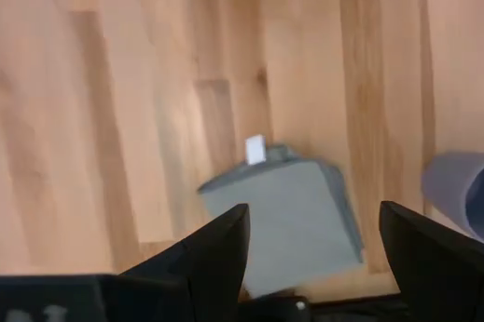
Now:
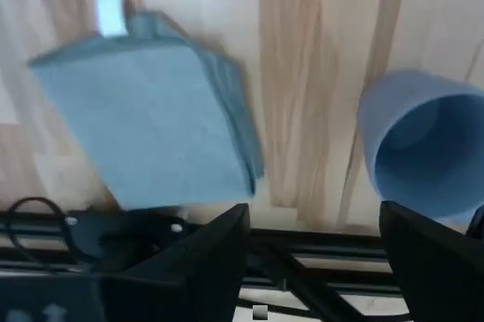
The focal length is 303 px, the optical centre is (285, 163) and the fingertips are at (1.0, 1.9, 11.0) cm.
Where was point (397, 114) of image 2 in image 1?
[466, 185]
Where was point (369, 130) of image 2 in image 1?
[442, 201]
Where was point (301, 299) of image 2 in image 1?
out of view
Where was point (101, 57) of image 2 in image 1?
[250, 177]
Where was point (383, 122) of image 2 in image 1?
[456, 192]
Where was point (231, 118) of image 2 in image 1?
[339, 206]
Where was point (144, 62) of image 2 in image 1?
[280, 176]
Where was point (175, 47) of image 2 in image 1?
[303, 163]
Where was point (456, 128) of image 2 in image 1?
out of view
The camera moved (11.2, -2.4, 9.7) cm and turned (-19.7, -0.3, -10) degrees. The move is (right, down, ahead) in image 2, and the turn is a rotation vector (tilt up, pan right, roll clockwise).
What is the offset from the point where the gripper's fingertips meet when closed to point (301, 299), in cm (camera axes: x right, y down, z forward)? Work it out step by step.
Same point in image 1: out of view, so can't triangulate
Depth ~ 27.8 cm
Right of the camera = (x - centre x) * depth / focal length = (301 - 285) * 27.8 / 303 = 1.5 cm
Down from the camera = (y - centre y) * depth / focal length = (299 - 163) * 27.8 / 303 = 12.5 cm
From the fingertips = (right, down, depth) - fingertips = (1.5, 12.5, 27.8) - (1.0, 1.9, 11.0) = (0.5, 10.6, 16.8) cm
Is that point where the fingertips would close? no
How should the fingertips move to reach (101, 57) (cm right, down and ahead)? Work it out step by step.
Same point in image 1: (250, 177)
Lens distortion: small
Without the rotation = (250, 177) rotated by (19.7, 0.3, 10) degrees = (257, 64)
Shift in x = 257 - 101 = 156 px
Pixels from centre = 257 - 285 = -28 px
Depth = (focal length * move right - pixels from centre * move ahead) / shift = (303 * 11.2 - (-28) * 9.7) / 156 = (3393.6 - (-271.6)) / 156 = 3665.2 / 156 = 23.5 cm
Right of the camera ~ -14.5 cm
Down from the camera ~ -8.3 cm
From the fingertips = (right, down, depth) - fingertips = (-14.5, -8.3, 23.5) - (1.0, 1.9, 11.0) = (-15.5, -10.2, 12.5) cm
Is that point where the fingertips would close? no
